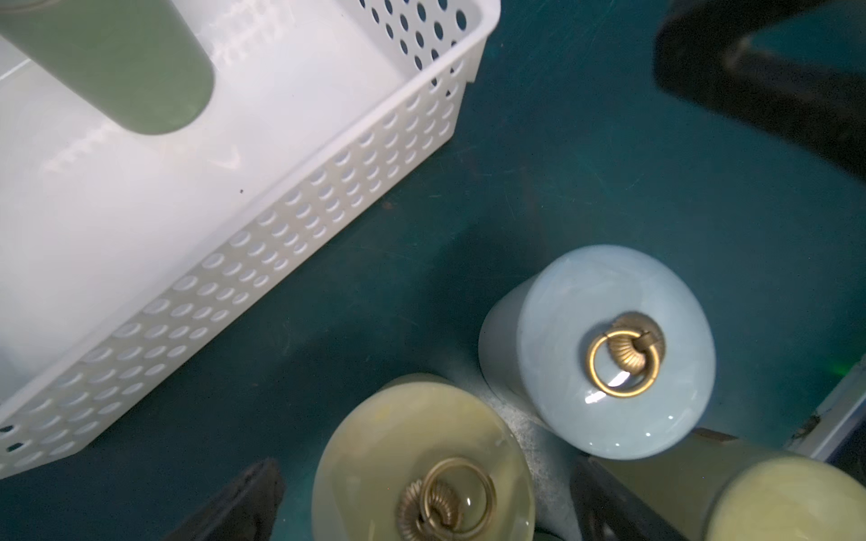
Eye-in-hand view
Tell me the horizontal and vertical moves to align the end effector with the pale yellow canister. Measure in centimetres.
left: 0.5 and up: 0.1

Please report the distance between the lens and the pale yellow canister. Measure in centimetres.
10.2

